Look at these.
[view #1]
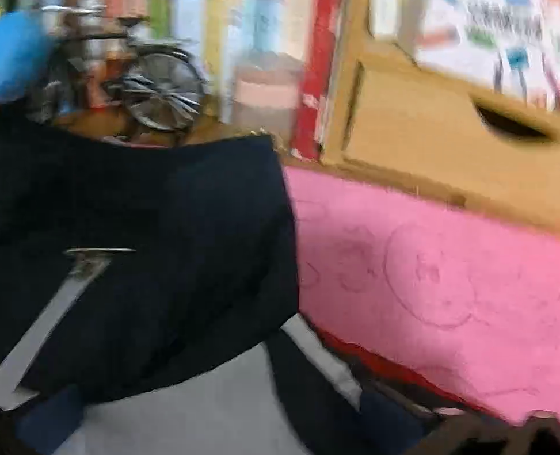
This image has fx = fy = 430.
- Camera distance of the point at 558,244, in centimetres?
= 26.7
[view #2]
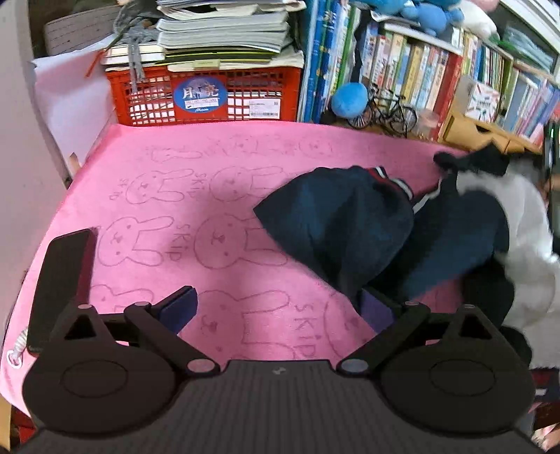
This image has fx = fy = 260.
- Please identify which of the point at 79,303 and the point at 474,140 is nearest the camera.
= point at 79,303
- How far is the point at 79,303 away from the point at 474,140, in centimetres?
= 79.8
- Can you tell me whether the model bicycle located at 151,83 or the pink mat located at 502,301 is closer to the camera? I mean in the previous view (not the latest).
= pink mat
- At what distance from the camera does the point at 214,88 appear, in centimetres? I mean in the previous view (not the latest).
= 30.0
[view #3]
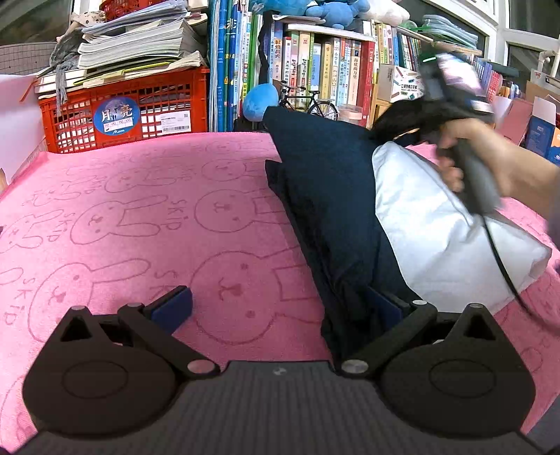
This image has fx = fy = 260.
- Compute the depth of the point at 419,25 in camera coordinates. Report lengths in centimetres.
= 50.4
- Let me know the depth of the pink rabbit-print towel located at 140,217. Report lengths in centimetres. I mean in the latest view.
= 21.5
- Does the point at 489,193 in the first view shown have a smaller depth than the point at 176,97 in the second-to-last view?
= Yep
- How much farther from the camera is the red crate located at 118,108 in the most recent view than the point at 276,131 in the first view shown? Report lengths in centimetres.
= 8.7
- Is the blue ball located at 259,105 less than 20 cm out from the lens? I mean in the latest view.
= Nope
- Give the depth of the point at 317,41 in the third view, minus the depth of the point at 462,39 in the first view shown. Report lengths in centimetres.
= 21.7
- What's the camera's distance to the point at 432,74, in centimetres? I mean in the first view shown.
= 24.8
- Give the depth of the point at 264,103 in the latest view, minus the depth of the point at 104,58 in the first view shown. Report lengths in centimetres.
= 13.4
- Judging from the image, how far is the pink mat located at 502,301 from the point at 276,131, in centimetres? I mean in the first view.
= 18.4
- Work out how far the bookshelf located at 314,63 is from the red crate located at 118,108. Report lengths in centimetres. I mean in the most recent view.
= 40.7
